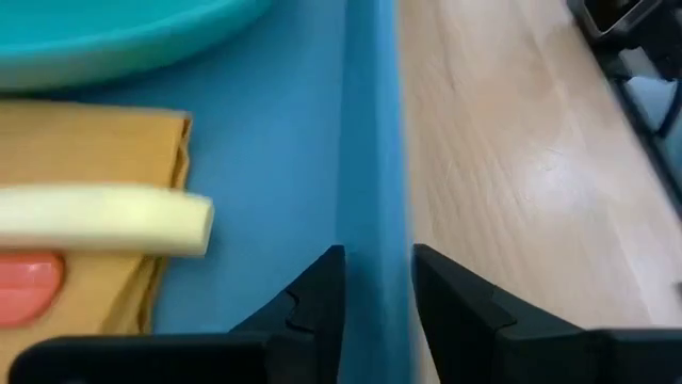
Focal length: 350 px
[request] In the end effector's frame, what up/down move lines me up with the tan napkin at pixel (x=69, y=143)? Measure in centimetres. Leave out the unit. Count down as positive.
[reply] -3.3
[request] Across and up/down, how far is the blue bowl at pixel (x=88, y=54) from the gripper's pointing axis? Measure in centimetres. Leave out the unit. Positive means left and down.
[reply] [9.2, -6.0]
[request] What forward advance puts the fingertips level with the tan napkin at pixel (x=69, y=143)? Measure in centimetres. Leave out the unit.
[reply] 1.7
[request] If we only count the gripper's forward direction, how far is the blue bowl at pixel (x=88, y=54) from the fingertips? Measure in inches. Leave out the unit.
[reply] 0.8
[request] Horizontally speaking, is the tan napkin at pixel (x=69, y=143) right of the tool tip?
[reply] no
